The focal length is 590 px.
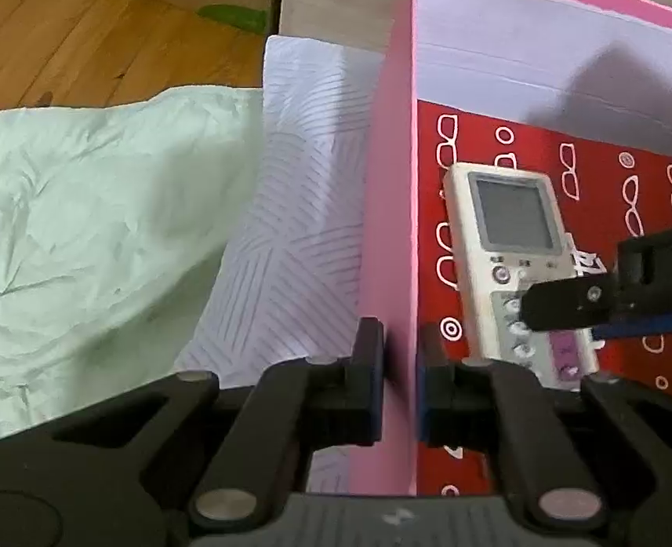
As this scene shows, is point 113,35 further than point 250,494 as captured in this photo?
Yes

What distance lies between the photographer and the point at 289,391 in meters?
0.090

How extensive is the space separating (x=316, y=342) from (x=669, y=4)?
1.885 feet

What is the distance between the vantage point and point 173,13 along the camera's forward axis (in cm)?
83.5

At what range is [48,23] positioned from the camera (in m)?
0.794

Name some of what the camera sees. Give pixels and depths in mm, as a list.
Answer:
- cream remote control [506, 216]: 243 mm
- mint-green cloth [19, 216]: 598 mm
- white patterned sheet [302, 184]: 294 mm

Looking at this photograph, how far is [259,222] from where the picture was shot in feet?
0.931

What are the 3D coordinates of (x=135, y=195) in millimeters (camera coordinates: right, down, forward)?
(-232, -85, 645)

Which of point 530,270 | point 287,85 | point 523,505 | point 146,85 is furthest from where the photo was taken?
point 146,85

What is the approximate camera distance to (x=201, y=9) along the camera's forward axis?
807 millimetres

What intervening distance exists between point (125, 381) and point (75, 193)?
0.228 m

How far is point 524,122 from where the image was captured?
0.964 ft

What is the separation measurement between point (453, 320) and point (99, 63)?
0.739 metres

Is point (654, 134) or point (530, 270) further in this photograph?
point (654, 134)

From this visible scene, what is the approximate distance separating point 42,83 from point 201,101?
0.258 meters

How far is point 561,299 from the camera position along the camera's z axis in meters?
0.178

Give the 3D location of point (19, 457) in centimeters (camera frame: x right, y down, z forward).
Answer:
(-4.3, 2.6, 6.9)

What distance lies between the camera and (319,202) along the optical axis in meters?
0.288
